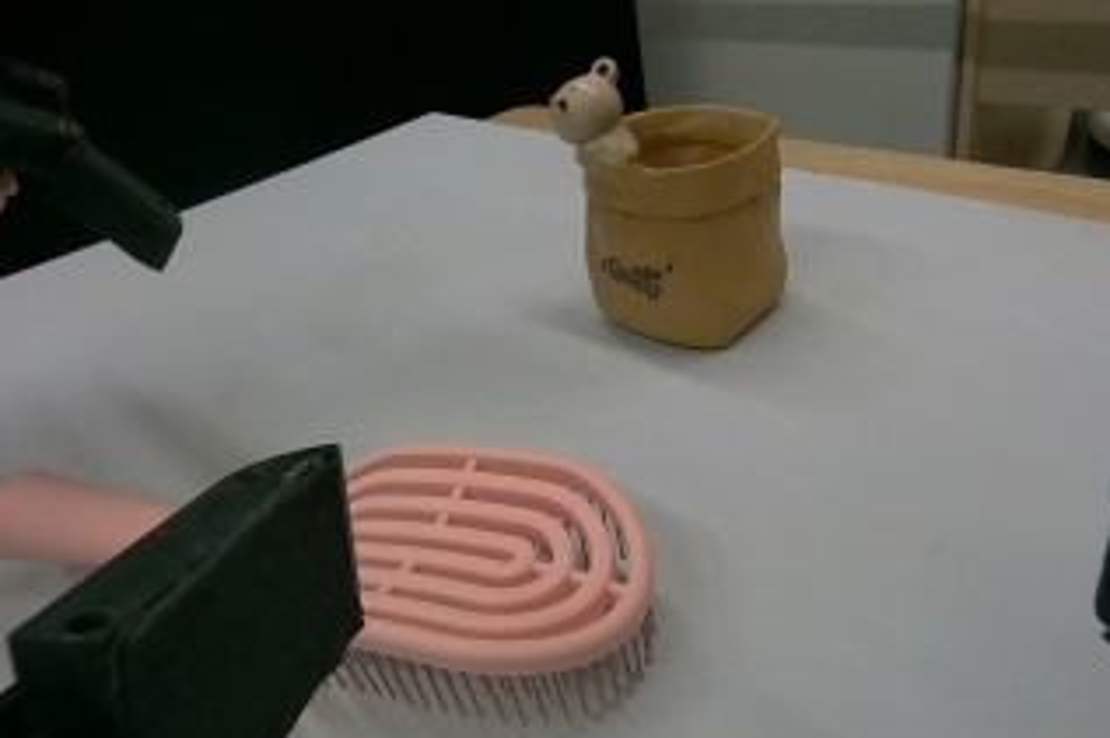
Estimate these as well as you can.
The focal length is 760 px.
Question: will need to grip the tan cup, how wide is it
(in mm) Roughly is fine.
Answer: Side to side, the width of the tan cup is about 75 mm.

